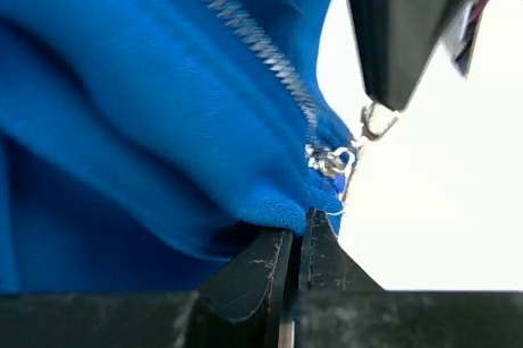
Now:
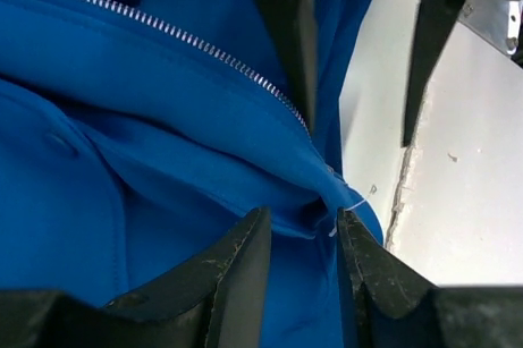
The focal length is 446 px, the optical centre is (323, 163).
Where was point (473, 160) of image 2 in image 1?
[412, 159]
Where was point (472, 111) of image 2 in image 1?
[418, 108]
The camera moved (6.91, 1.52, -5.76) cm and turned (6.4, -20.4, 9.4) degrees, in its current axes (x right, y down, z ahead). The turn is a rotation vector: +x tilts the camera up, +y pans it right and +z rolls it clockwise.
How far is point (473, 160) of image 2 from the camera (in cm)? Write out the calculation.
Same point in image 1: (412, 159)
Lens distortion: small
With the camera's turn undone = (412, 159) rotated by (-6.4, 20.4, -9.4) degrees = (601, 181)
Disparity in x = 601 - 473 = 128 px
Pixels from centre = 601 - 323 = 278 px
Depth = (focal length × move right - pixels from centre × move ahead) / disparity = (446 × 6.91 - 278 × (-5.76)) / 128 = (3081.86 - (-1601.28)) / 128 = 4683.14 / 128 = 36.6 cm
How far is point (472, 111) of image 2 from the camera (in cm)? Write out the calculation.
Same point in image 1: (418, 108)
Lens distortion: small
With the camera's turn undone = (418, 108) rotated by (-6.4, 20.4, -9.4) degrees = (595, 123)
Disparity in x = 595 - 472 = 123 px
Pixels from centre = 595 - 323 = 272 px
Depth = (focal length × move right - pixels from centre × move ahead) / disparity = (446 × 6.91 - 272 × (-5.76)) / 123 = (3081.86 - (-1566.72)) / 123 = 4648.58 / 123 = 37.8 cm
